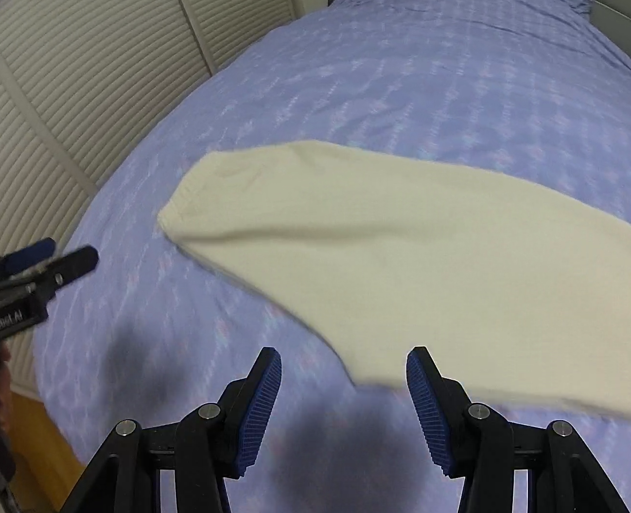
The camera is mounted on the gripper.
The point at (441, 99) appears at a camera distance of 41.4 centimetres.
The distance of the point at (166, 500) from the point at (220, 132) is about 57.4 centimetres.
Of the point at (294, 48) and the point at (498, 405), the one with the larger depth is the point at (294, 48).
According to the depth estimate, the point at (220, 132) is 50.1 centimetres from the camera.
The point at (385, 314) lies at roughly 26.0 centimetres from the camera.
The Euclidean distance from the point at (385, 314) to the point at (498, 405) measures 13.6 centimetres.
